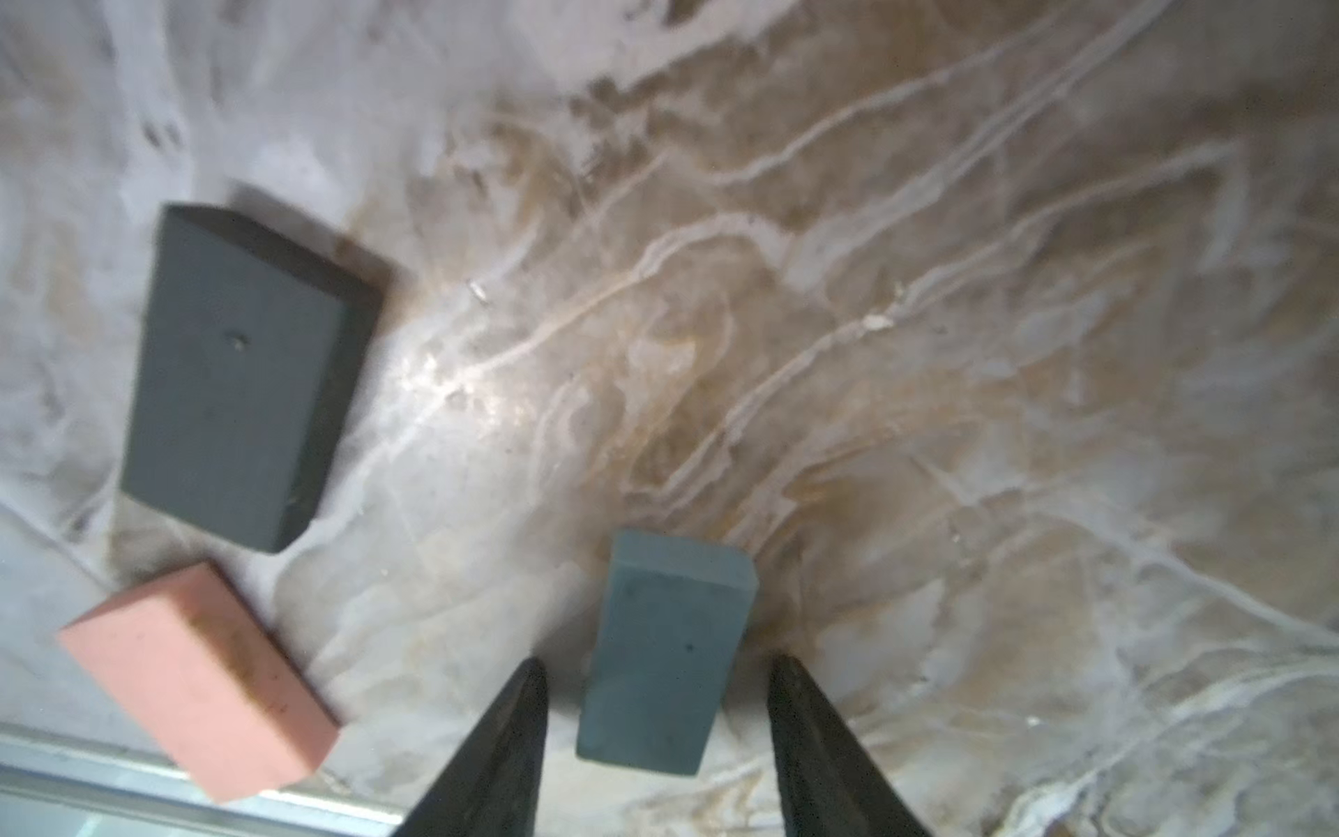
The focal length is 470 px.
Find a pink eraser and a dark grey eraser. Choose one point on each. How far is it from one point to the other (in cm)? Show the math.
Pink eraser: at (199, 682), depth ≈ 8.5 cm
Dark grey eraser: at (231, 377), depth ≈ 6.6 cm
Difference across the image ≈ 5.5 cm
Depth difference = 8.5 − 6.6 = 1.9 cm
Straight-line distance = √(difference across the image² + depth difference²) = √(5.5² + 1.9²) = 5.8 cm
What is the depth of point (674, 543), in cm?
8.2
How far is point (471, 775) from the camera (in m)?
0.066
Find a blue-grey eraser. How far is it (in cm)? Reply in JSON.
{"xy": [666, 651], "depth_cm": 8.1}
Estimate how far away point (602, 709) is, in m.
0.086
